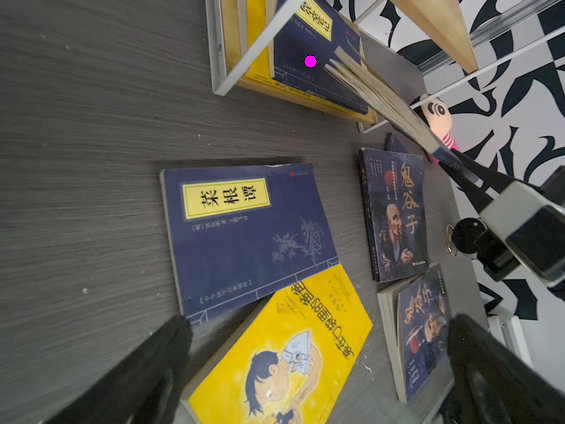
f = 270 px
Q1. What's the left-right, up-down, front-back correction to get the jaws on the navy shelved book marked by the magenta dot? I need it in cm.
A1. 0.5 left, 5.8 up, 32.4 forward

